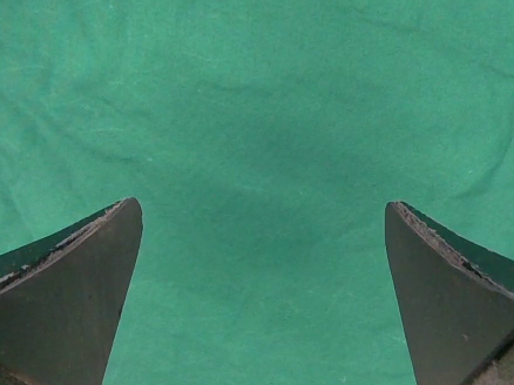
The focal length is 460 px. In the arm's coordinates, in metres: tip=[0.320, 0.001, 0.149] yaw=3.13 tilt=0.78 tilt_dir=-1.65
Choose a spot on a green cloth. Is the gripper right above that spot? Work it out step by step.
Green cloth: pixel (264, 54)
Where the gripper would land: (260, 160)
Error right in the picture ≈ 0.002 m
Error up in the picture ≈ 0.063 m
Picture right, in the arm's axes = (cos(yaw), sin(yaw)) = (cos(3.13), sin(3.13)) = (-1.000, 0.012)
Picture up, in the arm's axes = (-sin(yaw), cos(yaw)) = (-0.012, -1.000)
Move = error right × picture right + error up × picture up = 0.002 × (-1.000, 0.012) + 0.063 × (-0.012, -1.000) = (-0.003, -0.063) m
Goal = tip + move = (0.320, 0.001) + (-0.003, -0.063) = (0.317, -0.062) m
Length of the move = √((-0.003)² + (-0.063)²) = 0.063 m
Lined up (within 0.02 m)? 0.063 ≥ 0.02, so no
